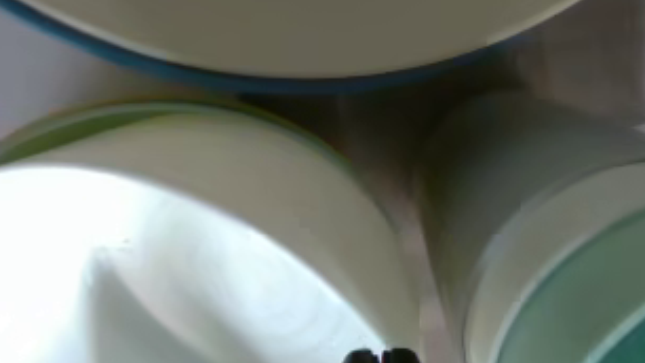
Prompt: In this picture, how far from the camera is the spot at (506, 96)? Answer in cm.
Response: 21.7 cm.

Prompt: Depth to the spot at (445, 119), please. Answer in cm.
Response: 22.2 cm.

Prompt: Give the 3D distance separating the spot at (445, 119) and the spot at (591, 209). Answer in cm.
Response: 10.1 cm.

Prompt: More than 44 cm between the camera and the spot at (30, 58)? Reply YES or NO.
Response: NO.

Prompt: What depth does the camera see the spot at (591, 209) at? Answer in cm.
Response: 12.6 cm.

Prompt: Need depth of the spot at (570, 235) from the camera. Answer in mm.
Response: 125 mm.

